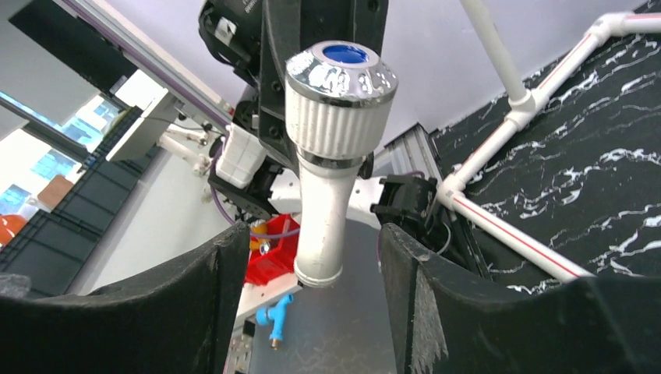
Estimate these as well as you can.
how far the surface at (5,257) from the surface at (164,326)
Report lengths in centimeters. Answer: 228.3 centimetres.
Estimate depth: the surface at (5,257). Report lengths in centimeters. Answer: 167.5 centimetres.
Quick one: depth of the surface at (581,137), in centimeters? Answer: 47.6 centimetres.
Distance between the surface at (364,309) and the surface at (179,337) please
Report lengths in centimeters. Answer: 52.3 centimetres.
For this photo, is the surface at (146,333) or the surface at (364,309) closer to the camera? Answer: The surface at (146,333).
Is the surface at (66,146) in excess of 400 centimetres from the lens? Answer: No.
